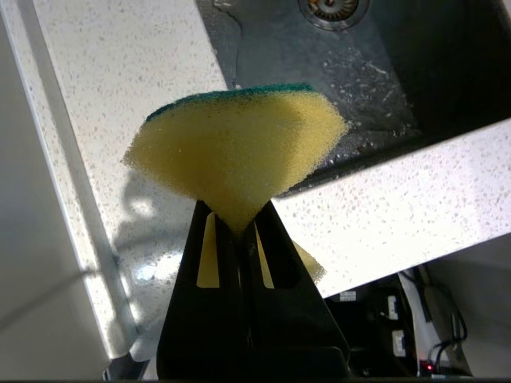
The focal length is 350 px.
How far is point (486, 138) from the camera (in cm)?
30.8
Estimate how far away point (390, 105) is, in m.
0.529
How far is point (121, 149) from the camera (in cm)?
31.7
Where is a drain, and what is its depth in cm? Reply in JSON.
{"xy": [338, 20], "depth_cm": 54.2}
